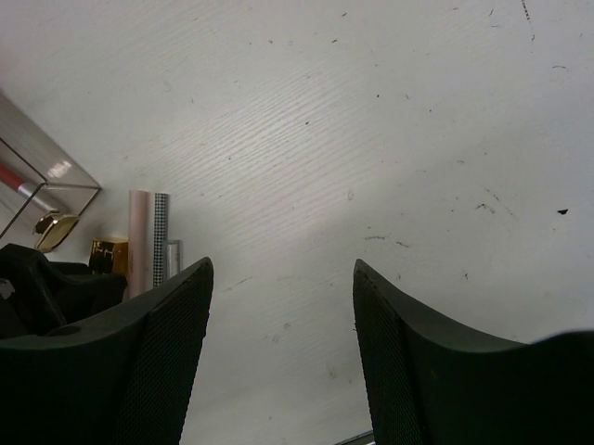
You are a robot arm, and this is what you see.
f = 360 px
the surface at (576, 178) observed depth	27 centimeters
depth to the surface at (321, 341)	30 centimeters
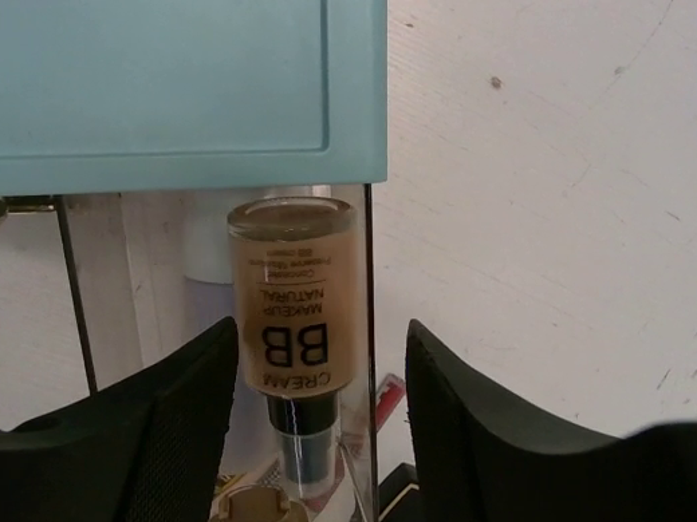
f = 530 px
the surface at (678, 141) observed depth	31 centimeters
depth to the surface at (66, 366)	27 centimeters
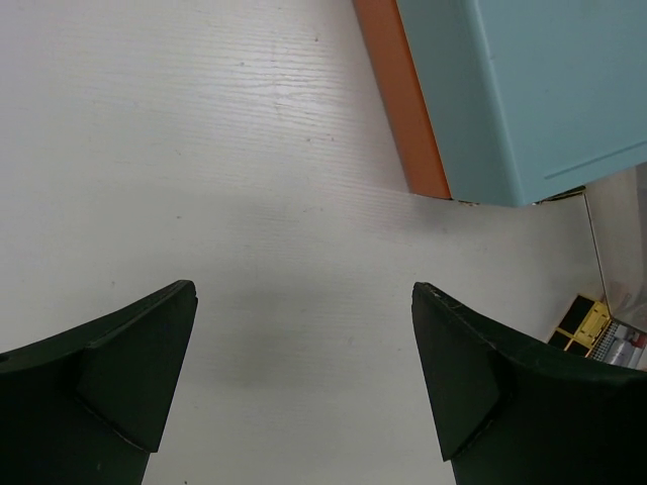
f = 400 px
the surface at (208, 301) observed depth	32 centimeters
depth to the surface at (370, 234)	32 centimeters
